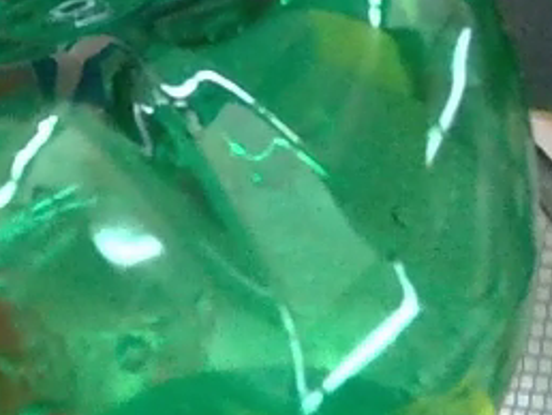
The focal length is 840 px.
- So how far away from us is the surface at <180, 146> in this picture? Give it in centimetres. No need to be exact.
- Around 7 centimetres.
